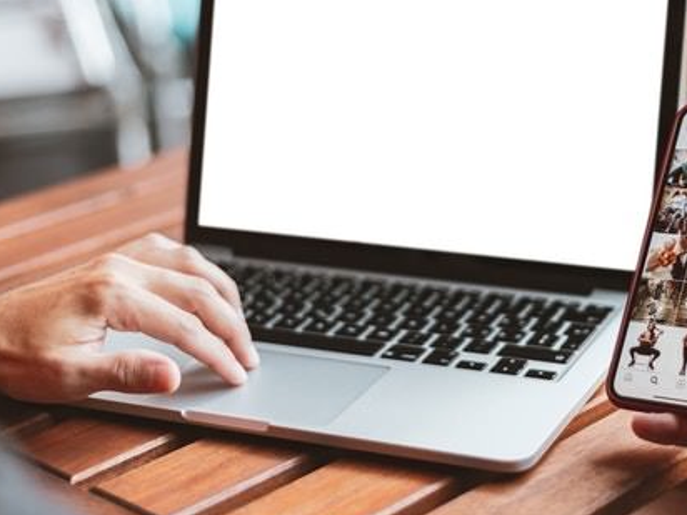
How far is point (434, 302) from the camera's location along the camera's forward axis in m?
1.18

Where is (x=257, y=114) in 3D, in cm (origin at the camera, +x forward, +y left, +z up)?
(132, 8, 13)

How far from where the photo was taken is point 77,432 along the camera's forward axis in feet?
3.40

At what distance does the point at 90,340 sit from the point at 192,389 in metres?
0.08

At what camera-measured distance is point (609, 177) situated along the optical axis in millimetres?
1179

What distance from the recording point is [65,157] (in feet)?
13.4

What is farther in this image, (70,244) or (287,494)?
(70,244)

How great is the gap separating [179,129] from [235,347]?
2729 mm

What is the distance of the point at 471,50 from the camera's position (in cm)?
124

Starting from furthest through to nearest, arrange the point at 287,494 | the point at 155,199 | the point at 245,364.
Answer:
the point at 155,199, the point at 245,364, the point at 287,494

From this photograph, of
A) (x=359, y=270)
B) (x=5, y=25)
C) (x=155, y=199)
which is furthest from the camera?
(x=5, y=25)

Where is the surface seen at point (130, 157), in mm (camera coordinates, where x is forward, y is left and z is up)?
(3486, 511, 241)

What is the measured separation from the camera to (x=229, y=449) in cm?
99

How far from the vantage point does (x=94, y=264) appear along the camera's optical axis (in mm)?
1091

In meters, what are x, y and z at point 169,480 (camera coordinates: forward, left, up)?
(0.95, 0.11, -0.15)

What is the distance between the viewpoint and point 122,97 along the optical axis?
3.38m

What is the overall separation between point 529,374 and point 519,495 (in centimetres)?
15

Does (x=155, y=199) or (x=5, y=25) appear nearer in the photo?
(x=155, y=199)

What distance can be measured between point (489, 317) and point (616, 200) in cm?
15

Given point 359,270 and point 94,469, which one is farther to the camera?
point 359,270

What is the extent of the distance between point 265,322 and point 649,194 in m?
0.33

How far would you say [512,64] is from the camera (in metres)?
1.22

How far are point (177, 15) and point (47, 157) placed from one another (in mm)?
1022
